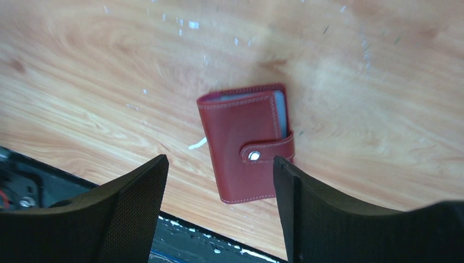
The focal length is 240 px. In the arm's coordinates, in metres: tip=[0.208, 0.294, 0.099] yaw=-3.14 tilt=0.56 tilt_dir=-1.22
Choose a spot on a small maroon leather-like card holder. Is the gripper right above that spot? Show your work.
Small maroon leather-like card holder: pixel (244, 113)
Going straight down, the gripper lands at: (235, 134)
Gap right in the picture ≈ 0.007 m
Gap up in the picture ≈ 0.018 m
Picture right, in the arm's axes = (cos(yaw), sin(yaw)) = (cos(-3.14), sin(-3.14)) = (-1.000, -0.002)
Picture up, in the arm's axes = (-sin(yaw), cos(yaw)) = (0.002, -1.000)
Move = gap right · picture right + gap up · picture up = 0.007 · (-1.000, -0.002) + 0.018 · (0.002, -1.000) = (-0.007, -0.018) m
Target = tip + move = (0.208, 0.294) + (-0.007, -0.018) = (0.201, 0.276) m
Length of the move = √((-0.007)² + (-0.018)²) = 0.019 m
Lined up (within 0.02 m)? 0.019 < 0.02, so yes
